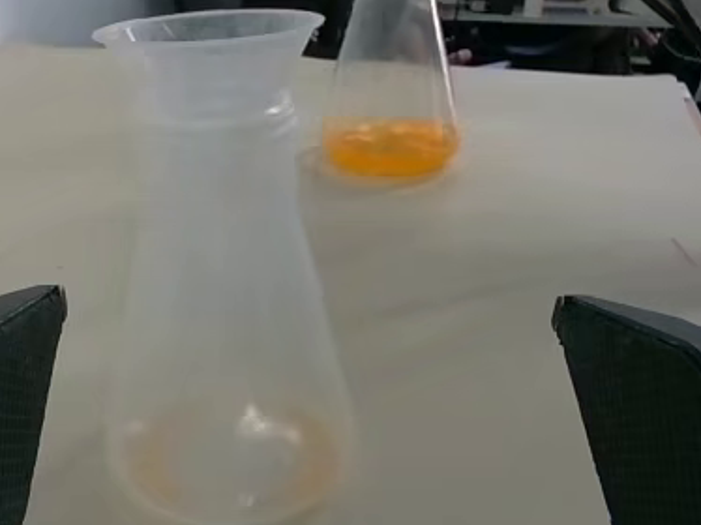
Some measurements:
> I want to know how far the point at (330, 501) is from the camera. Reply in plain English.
About 23.3 cm.
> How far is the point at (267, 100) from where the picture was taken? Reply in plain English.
17.4 cm from the camera.
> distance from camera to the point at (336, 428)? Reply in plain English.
About 26.2 cm.
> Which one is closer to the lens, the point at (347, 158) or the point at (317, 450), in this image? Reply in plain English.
Should be the point at (317, 450).
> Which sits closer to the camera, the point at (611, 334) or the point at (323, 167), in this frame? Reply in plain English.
The point at (611, 334), by the look of it.
